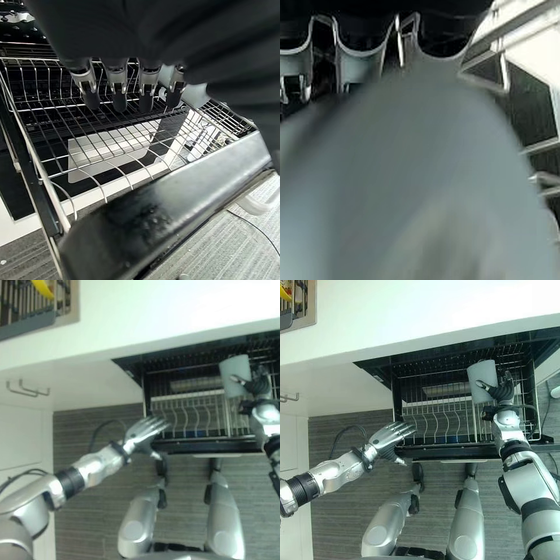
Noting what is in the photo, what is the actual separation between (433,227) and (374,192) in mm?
16

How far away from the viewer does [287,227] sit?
3.32 inches

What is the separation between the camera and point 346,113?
3.77 inches

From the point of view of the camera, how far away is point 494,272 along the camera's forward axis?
4.02 inches

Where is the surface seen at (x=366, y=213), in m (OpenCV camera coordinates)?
(-0.011, 0.016, 0.088)

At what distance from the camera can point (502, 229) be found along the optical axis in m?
0.106

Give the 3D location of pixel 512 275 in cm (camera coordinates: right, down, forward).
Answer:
(2.3, 3.5, 10.9)

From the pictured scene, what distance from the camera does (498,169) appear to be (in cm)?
10.9

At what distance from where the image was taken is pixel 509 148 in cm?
11.5

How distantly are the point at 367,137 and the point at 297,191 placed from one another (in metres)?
0.020

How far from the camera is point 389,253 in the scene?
88mm

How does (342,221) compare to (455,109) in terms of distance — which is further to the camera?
(455,109)

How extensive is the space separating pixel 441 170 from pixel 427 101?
1.7 centimetres

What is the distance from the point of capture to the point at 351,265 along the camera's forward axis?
8.4cm

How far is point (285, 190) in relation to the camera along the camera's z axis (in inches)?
3.42

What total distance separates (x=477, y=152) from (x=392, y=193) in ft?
0.084

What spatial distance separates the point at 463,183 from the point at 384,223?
0.023 meters

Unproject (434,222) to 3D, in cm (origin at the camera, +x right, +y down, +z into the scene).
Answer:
(0.3, 1.9, 9.5)

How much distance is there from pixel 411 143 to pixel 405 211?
0.054ft
